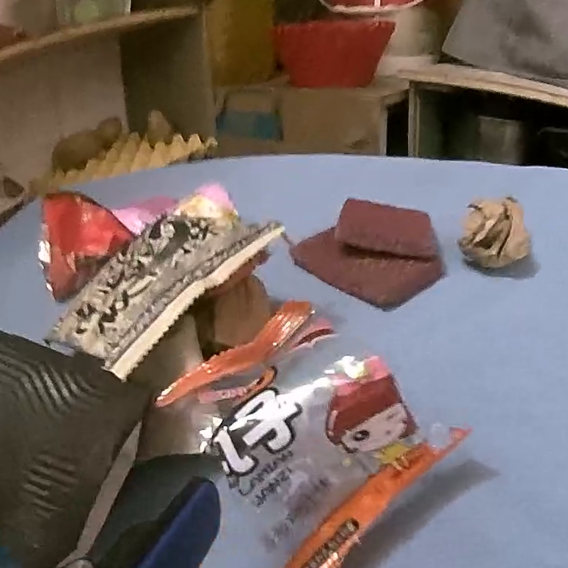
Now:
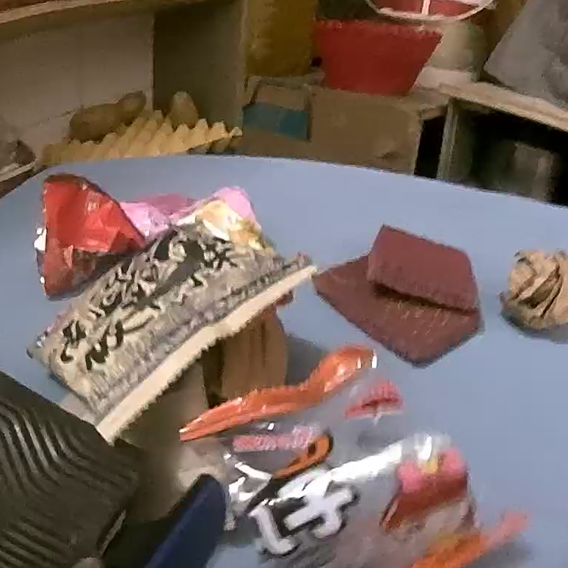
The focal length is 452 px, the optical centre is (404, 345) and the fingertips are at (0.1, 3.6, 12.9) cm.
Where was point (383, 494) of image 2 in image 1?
[323, 402]
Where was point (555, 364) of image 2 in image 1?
[516, 298]
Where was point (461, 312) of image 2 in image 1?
[422, 260]
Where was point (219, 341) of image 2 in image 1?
[208, 291]
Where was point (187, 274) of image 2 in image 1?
[177, 247]
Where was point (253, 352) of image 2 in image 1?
[239, 308]
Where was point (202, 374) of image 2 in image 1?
[194, 325]
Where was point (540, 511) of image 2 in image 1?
[496, 428]
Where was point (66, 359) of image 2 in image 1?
[81, 331]
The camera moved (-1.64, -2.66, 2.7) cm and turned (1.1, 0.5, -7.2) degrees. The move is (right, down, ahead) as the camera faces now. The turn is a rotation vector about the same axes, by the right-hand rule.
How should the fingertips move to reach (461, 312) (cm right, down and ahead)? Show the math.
Same point in image 1: (422, 260)
Lens distortion: small
Without the rotation = (422, 260) rotated by (-1.1, -0.5, 7.2) degrees = (428, 272)
Disparity in y = 272 - 312 = -40 px
Pixels from centre = 272 - 345 = -73 px
Depth = (focal length * move down - pixels from centre * move ahead) / disparity = (452 * (-2.66) - (-73) * 2.7) / (-40) = (-1202.32 - (-197.1)) / (-40) = -1005.22 / (-40) = 25.1 cm
Right of the camera = (x - centre x) * depth / focal length = (461 - 404) * 25.1 / 452 = 3.2 cm
Down from the camera = (y - centre y) * depth / focal length = (312 - 345) * 25.1 / 452 = -1.8 cm
Offset = (right, down, depth) - fingertips = (3.2, -1.8, 25.1) - (0.1, 3.6, 12.9) = (3.1, -5.4, 12.2) cm
Between the fingers? no
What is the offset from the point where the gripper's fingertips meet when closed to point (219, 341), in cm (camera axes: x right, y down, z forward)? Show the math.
Same point in image 1: (208, 291)
Lens distortion: too large to triangulate
Estimated depth ≈ 15.6 cm
Right of the camera ≈ -6.8 cm
Down from the camera ≈ -0.1 cm
Offset = (right, down, depth) - fingertips = (-6.8, -0.1, 15.6) - (0.1, 3.6, 12.9) = (-6.9, -3.7, 2.7) cm
Between the fingers? no
